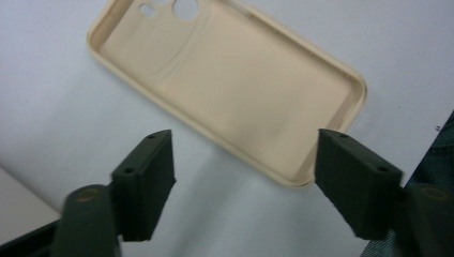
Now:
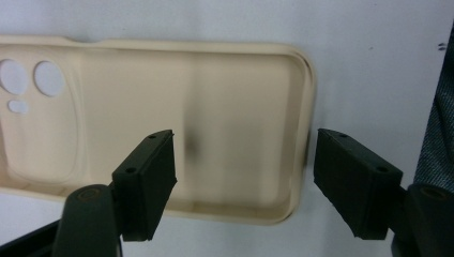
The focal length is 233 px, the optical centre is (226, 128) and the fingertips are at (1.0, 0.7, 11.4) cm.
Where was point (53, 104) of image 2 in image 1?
[175, 24]
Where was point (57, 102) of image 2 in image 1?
[179, 25]
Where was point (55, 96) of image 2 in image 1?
[181, 21]
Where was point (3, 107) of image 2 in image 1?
[136, 5]
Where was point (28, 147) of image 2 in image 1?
[131, 40]
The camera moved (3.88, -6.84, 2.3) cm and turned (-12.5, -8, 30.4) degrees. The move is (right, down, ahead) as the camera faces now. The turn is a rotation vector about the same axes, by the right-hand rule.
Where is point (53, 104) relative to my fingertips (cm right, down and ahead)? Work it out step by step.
Match in image 1: (175, 24)
Lens distortion: small
Without the rotation = (175, 24) rotated by (12.5, 8, -30.4) degrees = (141, 0)
Shift in y = 0 − 104 = -104 px
Pixels from centre = 0 − 128 = -128 px
Depth = (focal length × move down − pixels from centre × move ahead) / shift = (233 × (-6.84) − (-128) × 2.3) / (-104) = (-1593.72 − (-294.4)) / (-104) = -1299.32 / (-104) = 12.5 cm
Right of the camera = (x − centre x) × depth / focal length = (53 − 226) × 12.5 / 233 = -9.3 cm
Down from the camera = (y − centre y) × depth / focal length = (104 − 128) × 12.5 / 233 = -1.3 cm
Offset = (right, down, depth) − fingertips = (-9.3, -1.3, 12.5) − (1.0, 0.7, 11.4) = (-10.3, -2.0, 1.1) cm
Would closing now pinch that exact spot? no
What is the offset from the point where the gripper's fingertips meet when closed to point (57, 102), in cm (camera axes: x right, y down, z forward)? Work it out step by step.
Match in image 1: (179, 25)
Lens distortion: small
Without the rotation = (179, 25) rotated by (12.5, 8, -30.4) degrees = (145, -1)
Shift in y = -1 − 102 = -103 px
Pixels from centre = -1 − 128 = -129 px
Depth = (focal length × move down − pixels from centre × move ahead) / shift = (233 × (-6.84) − (-129) × 2.3) / (-103) = (-1593.72 − (-296.7)) / (-103) = -1297.02 / (-103) = 12.6 cm
Right of the camera = (x − centre x) × depth / focal length = (57 − 226) × 12.6 / 233 = -9.1 cm
Down from the camera = (y − centre y) × depth / focal length = (102 − 128) × 12.6 / 233 = -1.4 cm
Offset = (right, down, depth) − fingertips = (-9.1, -1.4, 12.6) − (1.0, 0.7, 11.4) = (-10.1, -2.1, 1.2) cm
Would closing now pinch that exact spot? no
